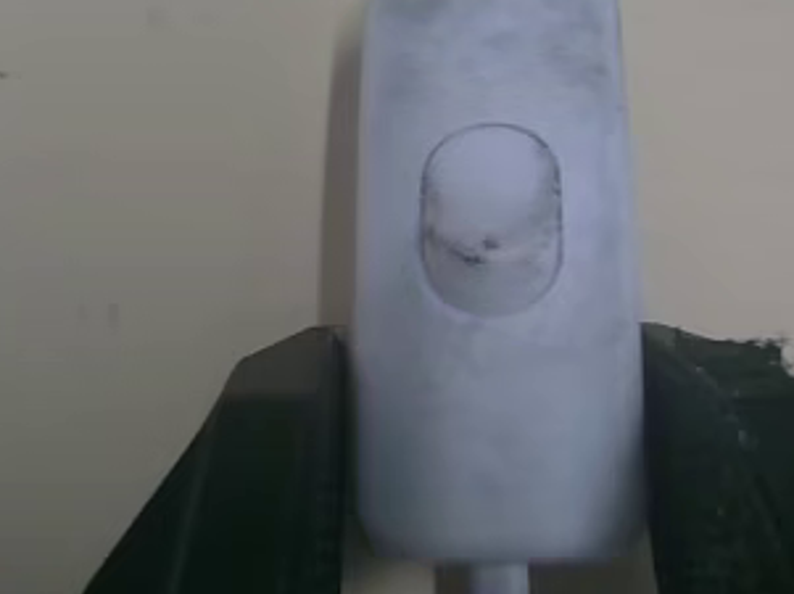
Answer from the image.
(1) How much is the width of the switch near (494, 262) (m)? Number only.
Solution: 0.012
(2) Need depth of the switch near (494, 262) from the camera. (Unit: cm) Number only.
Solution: 8.9
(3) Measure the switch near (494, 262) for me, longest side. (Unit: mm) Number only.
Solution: 17
